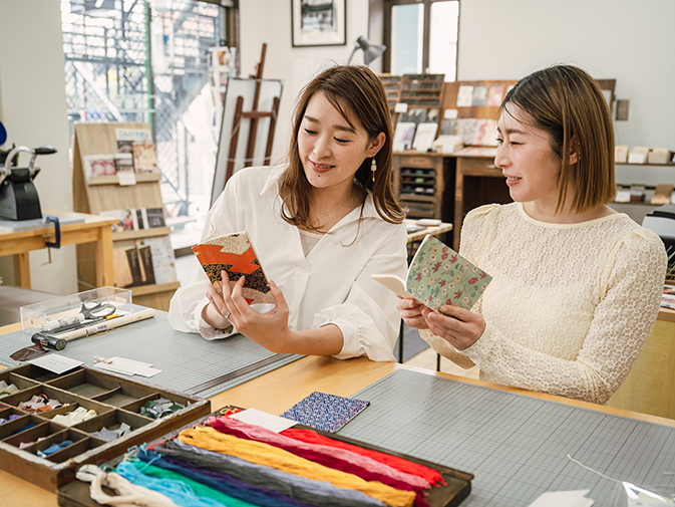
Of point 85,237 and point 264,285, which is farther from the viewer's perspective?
point 85,237

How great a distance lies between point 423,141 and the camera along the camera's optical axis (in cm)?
548

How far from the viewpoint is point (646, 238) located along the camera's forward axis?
52.8 inches

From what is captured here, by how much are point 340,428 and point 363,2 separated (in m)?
5.52

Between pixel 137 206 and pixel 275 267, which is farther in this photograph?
pixel 137 206

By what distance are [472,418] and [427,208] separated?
441 cm

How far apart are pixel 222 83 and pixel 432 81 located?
2.01 metres

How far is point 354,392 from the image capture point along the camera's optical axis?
1269 millimetres

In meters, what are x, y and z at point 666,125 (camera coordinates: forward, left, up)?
(4.82, -2.54, 0.98)

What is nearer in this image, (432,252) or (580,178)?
(432,252)

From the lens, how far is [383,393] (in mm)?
1258

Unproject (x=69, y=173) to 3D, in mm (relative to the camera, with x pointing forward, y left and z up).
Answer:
(4076, 1746, 523)

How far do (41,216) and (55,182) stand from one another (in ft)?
2.92

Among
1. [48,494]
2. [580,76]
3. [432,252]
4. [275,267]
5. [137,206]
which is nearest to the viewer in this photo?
[48,494]

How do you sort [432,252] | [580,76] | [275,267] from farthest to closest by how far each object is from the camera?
1. [275,267]
2. [580,76]
3. [432,252]

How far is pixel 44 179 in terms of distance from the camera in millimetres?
3921

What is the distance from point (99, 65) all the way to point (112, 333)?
4.25 meters

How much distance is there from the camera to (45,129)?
3.92 metres

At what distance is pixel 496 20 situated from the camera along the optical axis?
5370 mm

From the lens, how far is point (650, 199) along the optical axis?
14.8 ft

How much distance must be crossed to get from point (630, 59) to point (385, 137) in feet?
13.3

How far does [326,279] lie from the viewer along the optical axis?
5.46 feet

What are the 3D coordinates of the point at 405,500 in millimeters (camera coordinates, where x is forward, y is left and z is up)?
(795, -87, -314)
